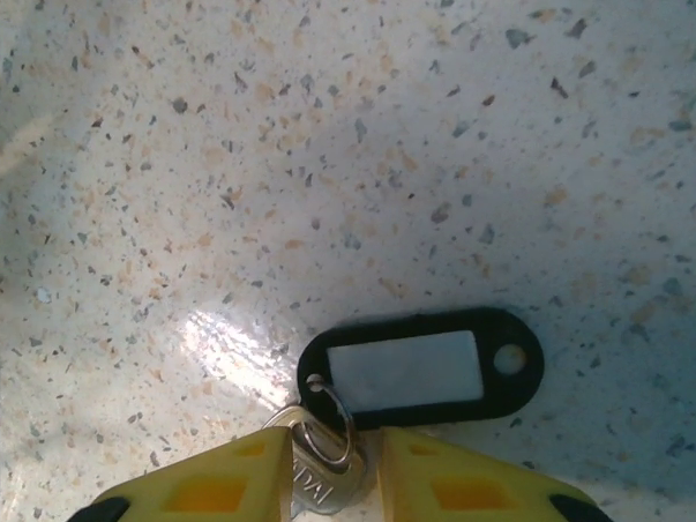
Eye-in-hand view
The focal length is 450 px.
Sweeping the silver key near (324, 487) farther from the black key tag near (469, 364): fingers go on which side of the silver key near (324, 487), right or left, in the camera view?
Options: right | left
right
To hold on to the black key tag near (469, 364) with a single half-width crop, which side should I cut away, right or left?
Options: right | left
left
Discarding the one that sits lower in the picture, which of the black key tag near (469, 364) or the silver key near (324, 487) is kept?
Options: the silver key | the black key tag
the black key tag
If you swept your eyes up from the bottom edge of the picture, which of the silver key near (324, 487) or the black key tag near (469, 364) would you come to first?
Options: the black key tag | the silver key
the silver key
